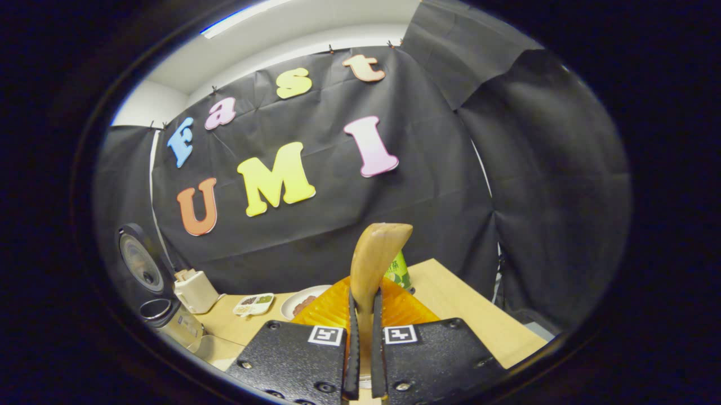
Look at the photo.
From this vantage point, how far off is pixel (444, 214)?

70.4 cm

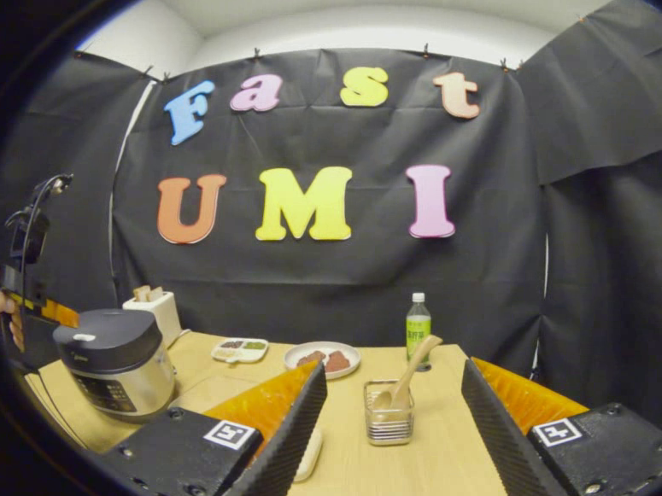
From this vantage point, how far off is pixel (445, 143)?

95.2 cm

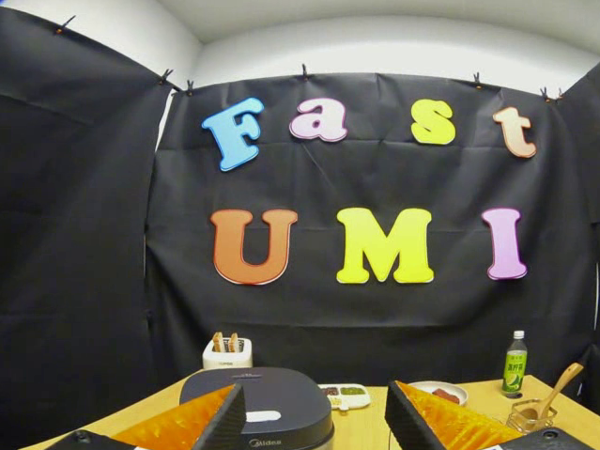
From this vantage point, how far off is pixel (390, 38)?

147.1 cm

